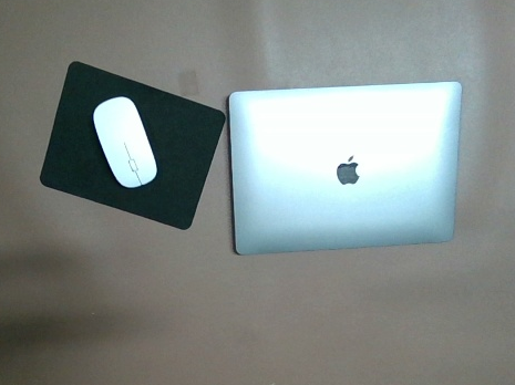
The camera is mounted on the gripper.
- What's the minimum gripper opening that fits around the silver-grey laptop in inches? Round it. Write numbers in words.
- Eight inches
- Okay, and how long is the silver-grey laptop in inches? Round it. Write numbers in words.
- Twelve inches
